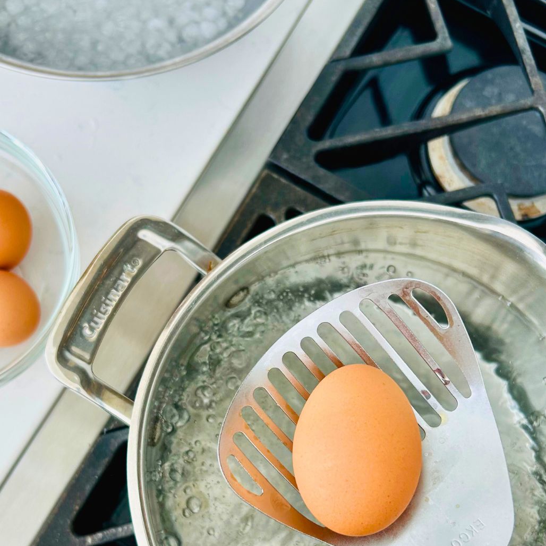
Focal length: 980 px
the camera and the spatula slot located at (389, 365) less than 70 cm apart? Yes.
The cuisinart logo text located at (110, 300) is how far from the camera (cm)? ~35.7 cm.
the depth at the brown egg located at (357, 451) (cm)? ~34.5 cm.
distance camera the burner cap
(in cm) ~45.6 cm.
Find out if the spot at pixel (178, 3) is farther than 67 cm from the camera No.
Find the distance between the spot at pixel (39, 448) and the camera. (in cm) ~39.7 cm.
